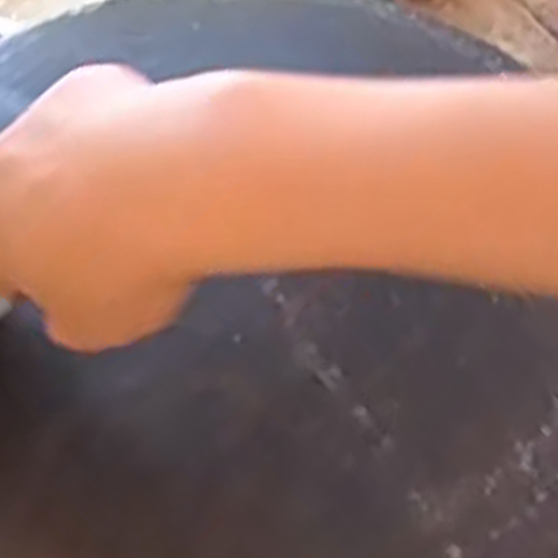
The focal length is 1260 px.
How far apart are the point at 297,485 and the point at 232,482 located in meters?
0.02

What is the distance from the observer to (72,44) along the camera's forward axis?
608 millimetres

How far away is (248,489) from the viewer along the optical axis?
0.46 m

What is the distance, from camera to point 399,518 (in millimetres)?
449

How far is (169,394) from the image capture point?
48.3cm

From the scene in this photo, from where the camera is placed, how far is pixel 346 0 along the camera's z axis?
0.61 metres

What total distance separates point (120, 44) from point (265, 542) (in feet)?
0.85

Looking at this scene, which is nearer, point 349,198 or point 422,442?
point 349,198

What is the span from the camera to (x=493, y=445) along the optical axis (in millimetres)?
461

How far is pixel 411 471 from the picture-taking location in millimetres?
459

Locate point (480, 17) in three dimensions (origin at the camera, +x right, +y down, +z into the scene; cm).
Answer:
(13.2, -17.2, 80.9)

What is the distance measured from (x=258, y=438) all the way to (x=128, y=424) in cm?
4.9

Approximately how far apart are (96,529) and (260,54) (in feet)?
0.76

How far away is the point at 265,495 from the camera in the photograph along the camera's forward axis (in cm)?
45.8

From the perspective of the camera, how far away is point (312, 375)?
483 mm

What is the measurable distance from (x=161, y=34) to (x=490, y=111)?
0.34 metres

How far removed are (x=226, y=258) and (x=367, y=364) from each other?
0.613ft

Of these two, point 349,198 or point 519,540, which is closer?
point 349,198

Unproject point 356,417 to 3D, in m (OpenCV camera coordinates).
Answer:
(0.029, 0.051, 0.473)

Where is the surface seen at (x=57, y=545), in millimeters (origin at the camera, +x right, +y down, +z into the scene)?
(-76, 92, 460)
